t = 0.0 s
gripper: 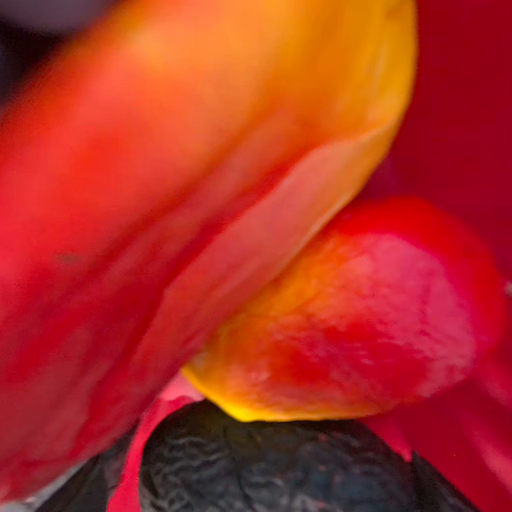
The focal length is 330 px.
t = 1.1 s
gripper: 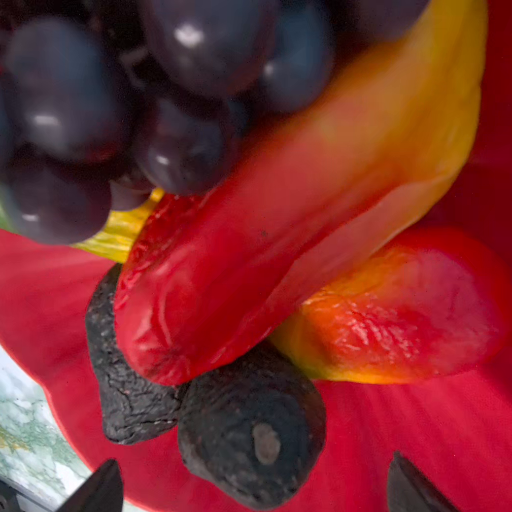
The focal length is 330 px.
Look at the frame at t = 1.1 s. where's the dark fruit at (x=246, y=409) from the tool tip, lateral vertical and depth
Left: 0.1 cm, up: 2.0 cm, forward: 0.4 cm.
